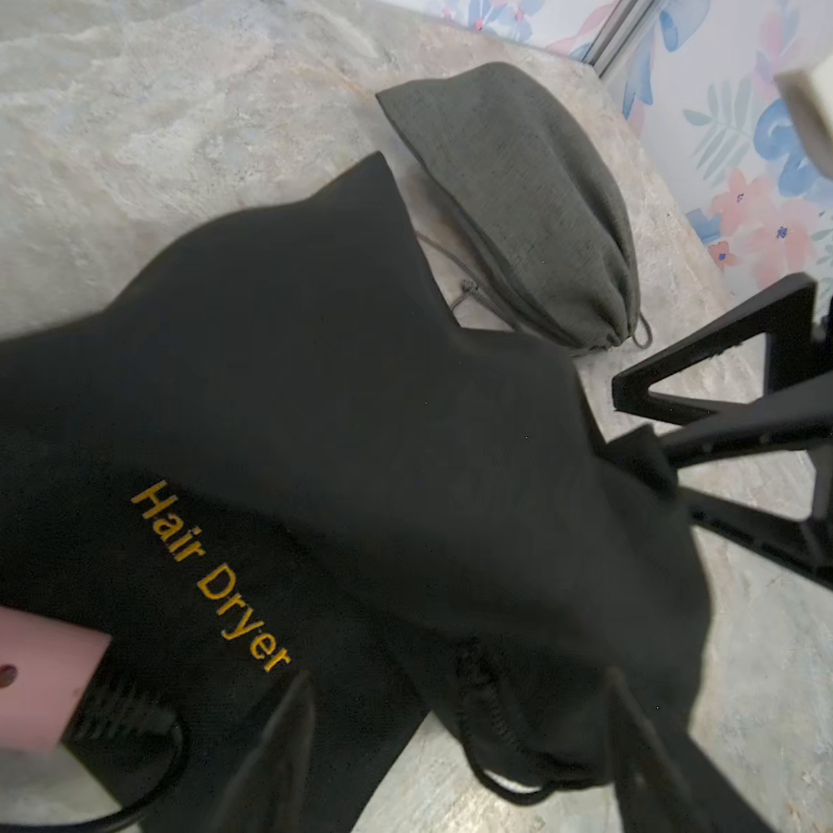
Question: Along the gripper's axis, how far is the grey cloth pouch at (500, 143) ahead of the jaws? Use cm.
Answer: approximately 30.7 centimetres

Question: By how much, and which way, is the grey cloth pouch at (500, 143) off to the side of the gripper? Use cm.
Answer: 2.8 centimetres to the right

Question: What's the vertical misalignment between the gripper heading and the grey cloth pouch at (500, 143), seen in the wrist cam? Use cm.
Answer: 10.5 centimetres up

